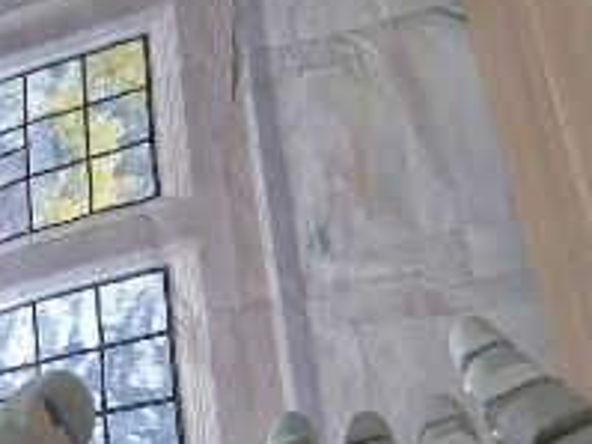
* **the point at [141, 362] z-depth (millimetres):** 561
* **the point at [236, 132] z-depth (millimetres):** 625
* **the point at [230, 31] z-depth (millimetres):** 665
